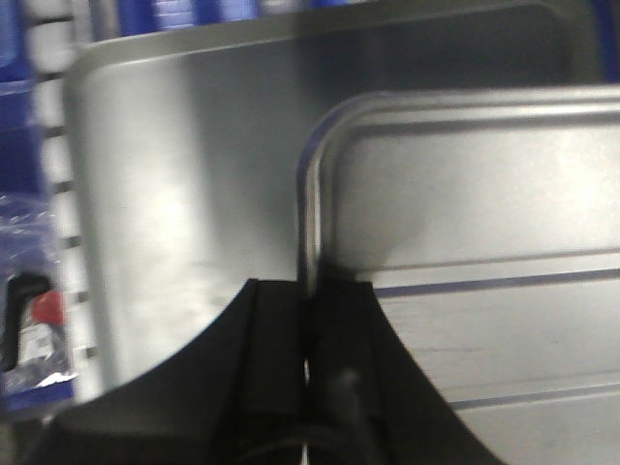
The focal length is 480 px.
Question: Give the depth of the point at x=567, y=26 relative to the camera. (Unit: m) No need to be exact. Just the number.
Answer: 0.28

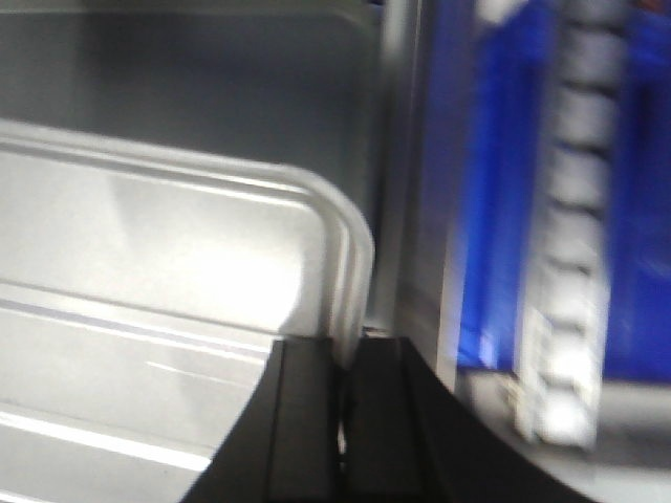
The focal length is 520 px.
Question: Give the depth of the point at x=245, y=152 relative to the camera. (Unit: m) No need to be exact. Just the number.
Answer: 0.31

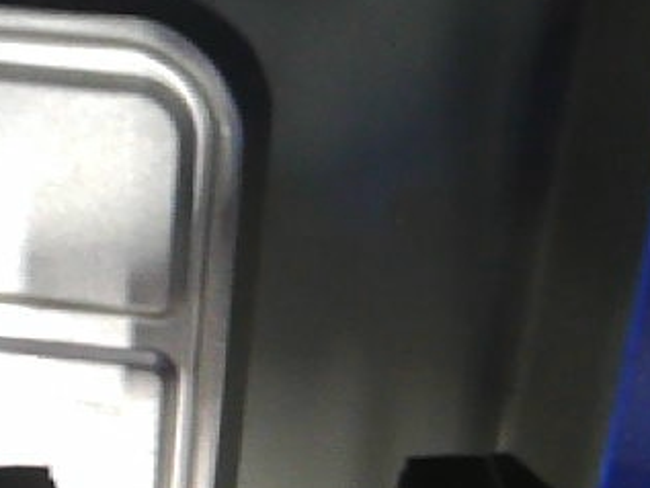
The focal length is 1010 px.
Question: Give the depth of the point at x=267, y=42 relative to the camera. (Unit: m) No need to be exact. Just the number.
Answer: 0.16

